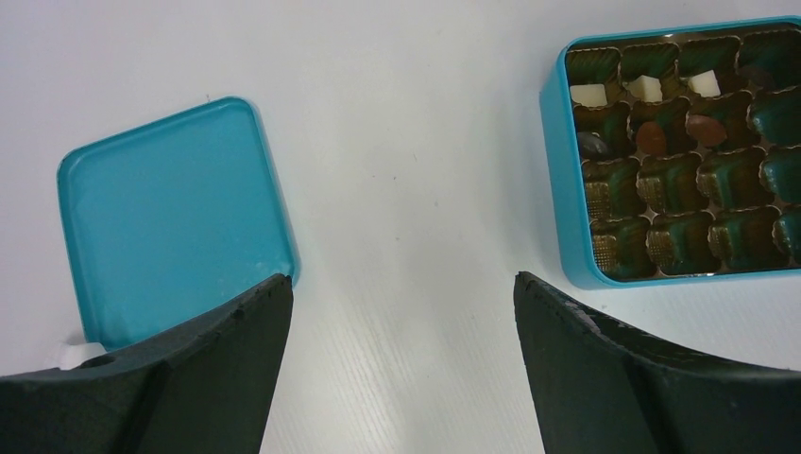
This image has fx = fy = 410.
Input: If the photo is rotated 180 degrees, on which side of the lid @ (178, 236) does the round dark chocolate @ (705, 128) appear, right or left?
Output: Left.
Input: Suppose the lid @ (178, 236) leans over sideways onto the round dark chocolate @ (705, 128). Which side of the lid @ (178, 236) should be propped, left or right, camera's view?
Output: Right.
